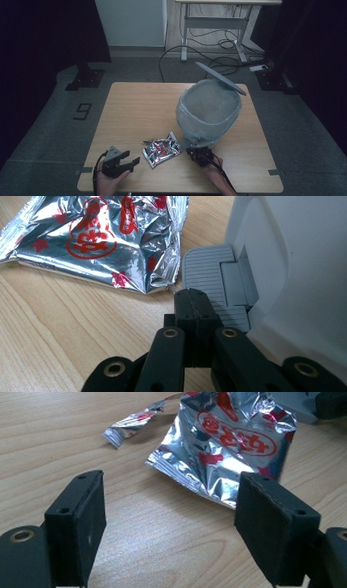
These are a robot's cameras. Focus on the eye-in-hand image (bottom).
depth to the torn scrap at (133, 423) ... 18.5 centimeters
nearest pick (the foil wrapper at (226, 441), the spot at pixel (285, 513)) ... the spot at pixel (285, 513)
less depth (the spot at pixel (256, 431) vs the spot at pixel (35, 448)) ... the spot at pixel (35, 448)
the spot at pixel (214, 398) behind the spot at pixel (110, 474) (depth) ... 3.9 centimeters
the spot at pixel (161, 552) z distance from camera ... 14.4 centimeters
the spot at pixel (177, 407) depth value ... 22.9 centimeters
